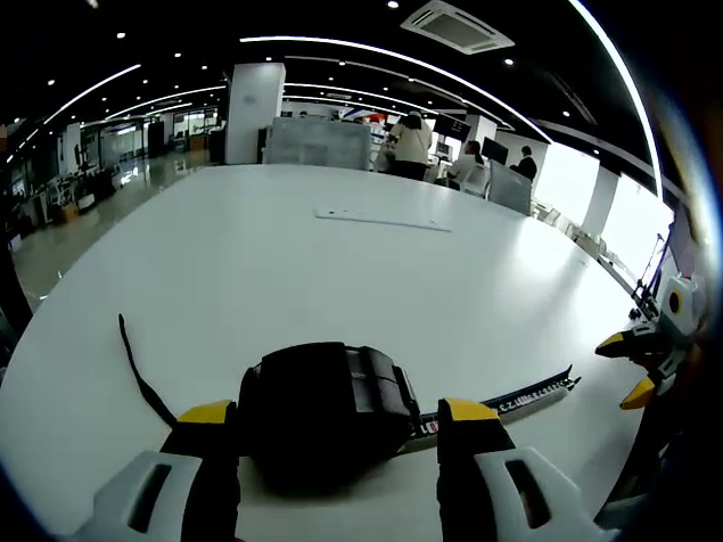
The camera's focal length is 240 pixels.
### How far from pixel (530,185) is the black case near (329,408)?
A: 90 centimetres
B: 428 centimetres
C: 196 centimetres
C

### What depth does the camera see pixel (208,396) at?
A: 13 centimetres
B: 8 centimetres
A

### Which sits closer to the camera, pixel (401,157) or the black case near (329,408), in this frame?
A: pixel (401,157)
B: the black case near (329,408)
B

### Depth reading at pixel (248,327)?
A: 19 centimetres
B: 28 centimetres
A

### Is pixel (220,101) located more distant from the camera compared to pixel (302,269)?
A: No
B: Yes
B

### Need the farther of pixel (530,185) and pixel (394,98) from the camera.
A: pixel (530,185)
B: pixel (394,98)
B

